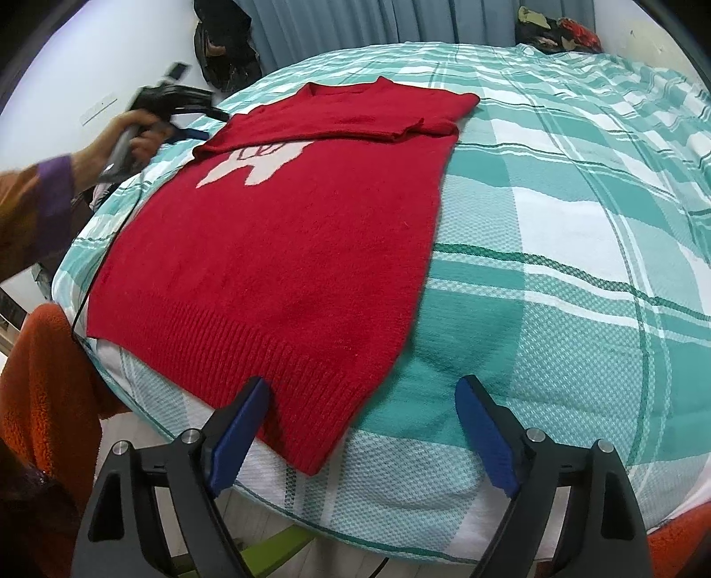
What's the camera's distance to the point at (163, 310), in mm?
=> 145
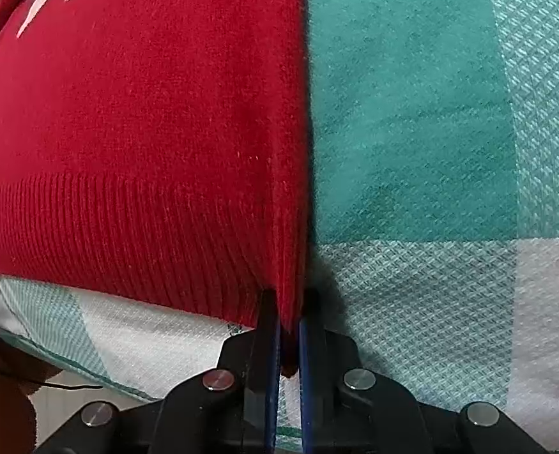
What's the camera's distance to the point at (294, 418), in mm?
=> 108
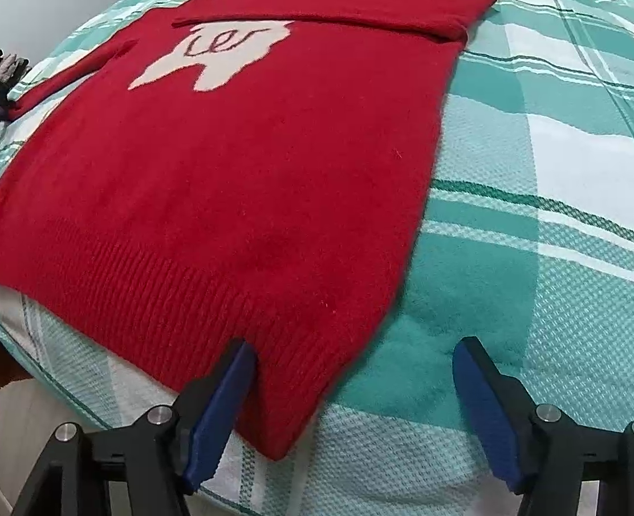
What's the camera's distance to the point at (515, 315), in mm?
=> 104
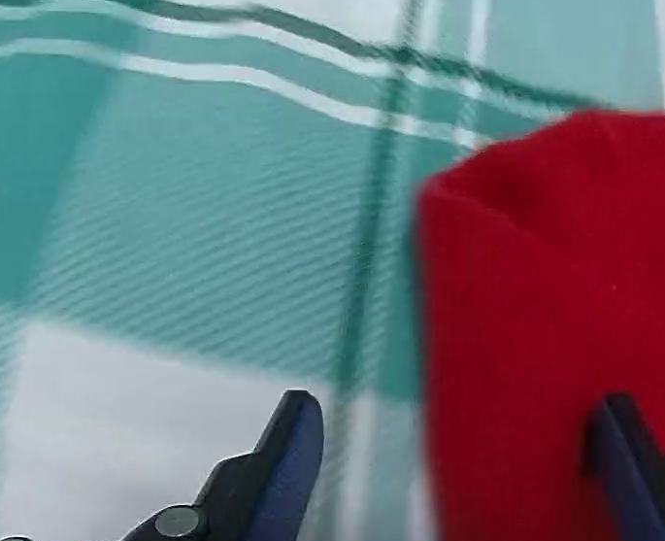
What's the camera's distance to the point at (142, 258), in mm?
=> 138
